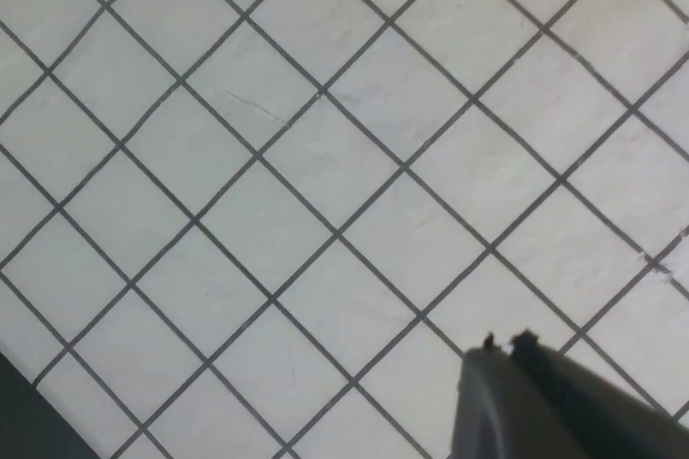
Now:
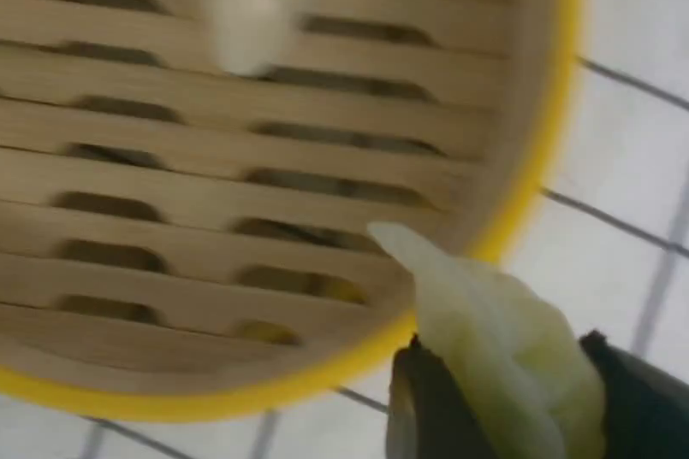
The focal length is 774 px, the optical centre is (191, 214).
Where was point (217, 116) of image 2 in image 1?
out of view
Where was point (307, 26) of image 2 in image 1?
out of view
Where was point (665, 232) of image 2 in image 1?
out of view
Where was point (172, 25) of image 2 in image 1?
out of view
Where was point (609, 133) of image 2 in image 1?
out of view
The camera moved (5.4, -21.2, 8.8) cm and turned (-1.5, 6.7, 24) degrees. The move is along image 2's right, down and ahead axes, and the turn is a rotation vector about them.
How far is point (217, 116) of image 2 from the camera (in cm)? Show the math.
Match in image 1: out of view, so can't triangulate
Depth ≈ 21.3 cm
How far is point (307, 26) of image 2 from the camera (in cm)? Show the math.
Match in image 1: out of view, so can't triangulate
Depth ≈ 21.1 cm
